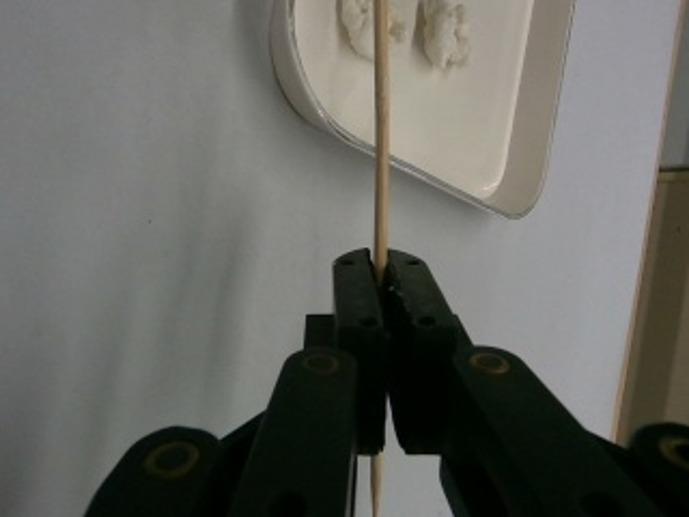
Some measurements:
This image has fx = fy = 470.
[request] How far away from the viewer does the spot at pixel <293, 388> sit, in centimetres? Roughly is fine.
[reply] 6 cm
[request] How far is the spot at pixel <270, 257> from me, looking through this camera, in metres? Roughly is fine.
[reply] 0.14 m
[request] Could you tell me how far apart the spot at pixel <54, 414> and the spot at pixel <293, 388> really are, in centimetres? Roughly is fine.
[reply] 7 cm
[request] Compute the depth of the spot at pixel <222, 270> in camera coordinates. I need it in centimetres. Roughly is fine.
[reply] 13 cm
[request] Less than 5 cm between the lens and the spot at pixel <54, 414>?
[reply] nope
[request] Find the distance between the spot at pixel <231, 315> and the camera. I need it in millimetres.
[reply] 131 mm
